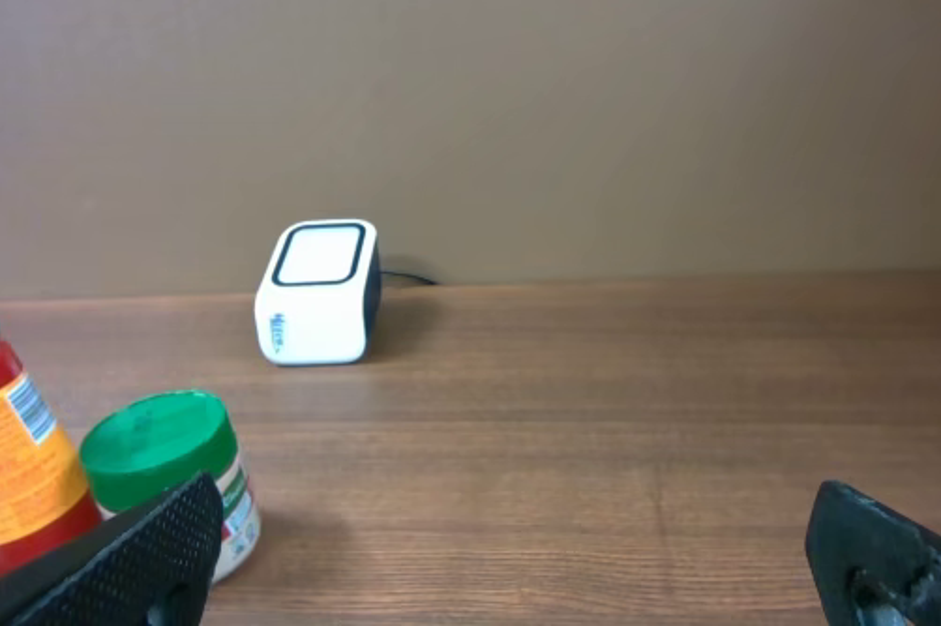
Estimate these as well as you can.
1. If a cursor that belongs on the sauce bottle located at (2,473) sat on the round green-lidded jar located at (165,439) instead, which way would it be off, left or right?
Right
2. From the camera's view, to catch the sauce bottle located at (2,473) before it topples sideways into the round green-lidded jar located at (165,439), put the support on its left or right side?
Right
